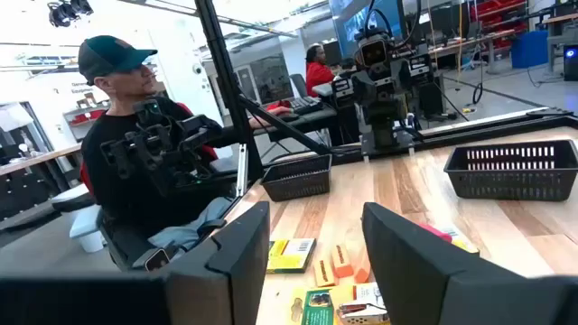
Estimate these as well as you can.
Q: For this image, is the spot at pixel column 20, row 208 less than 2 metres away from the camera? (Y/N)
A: N
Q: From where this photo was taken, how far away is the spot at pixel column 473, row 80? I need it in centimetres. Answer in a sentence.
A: The spot at pixel column 473, row 80 is at a depth of 509.2 centimetres.
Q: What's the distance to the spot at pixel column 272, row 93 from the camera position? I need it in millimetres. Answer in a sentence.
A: The spot at pixel column 272, row 93 is at a depth of 5035 millimetres.
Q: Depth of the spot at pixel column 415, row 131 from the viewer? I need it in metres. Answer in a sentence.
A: The spot at pixel column 415, row 131 lies at roughly 0.753 metres from the camera.
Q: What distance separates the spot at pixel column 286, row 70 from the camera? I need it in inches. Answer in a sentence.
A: The estimated depth of the spot at pixel column 286, row 70 from the camera is 196.8 inches.
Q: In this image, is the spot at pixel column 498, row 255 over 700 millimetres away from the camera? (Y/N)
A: N
